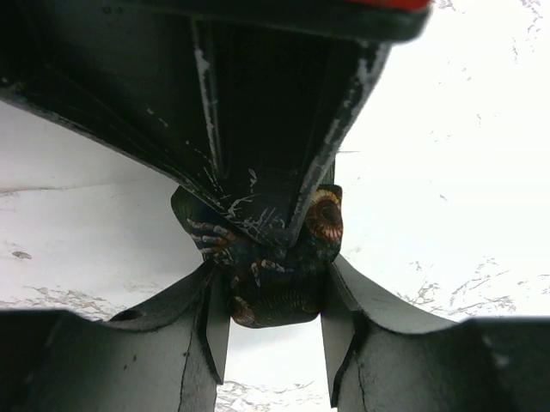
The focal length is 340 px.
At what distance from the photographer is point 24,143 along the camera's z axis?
5.03 inches

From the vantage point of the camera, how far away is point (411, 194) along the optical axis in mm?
150

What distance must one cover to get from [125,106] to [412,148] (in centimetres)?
11.2

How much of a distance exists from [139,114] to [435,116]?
4.46 inches

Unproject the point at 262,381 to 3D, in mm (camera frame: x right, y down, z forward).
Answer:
(-11, 104, 200)

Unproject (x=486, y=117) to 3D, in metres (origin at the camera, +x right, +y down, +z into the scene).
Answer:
(0.084, -0.037, 0.136)

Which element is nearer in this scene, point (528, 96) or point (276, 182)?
point (276, 182)

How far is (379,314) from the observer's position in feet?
0.240

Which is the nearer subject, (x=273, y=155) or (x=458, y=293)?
(x=273, y=155)

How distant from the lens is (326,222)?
0.102m

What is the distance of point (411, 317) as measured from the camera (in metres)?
0.071

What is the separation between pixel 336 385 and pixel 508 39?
0.135 meters

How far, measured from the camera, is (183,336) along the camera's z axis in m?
0.065

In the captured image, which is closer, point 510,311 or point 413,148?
point 413,148

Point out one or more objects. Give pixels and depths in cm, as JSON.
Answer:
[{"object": "started roll", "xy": [284, 258], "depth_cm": 10.6}]

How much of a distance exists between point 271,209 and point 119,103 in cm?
4.4

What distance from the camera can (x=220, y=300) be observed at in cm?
10.2

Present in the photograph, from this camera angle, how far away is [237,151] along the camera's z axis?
0.237 ft
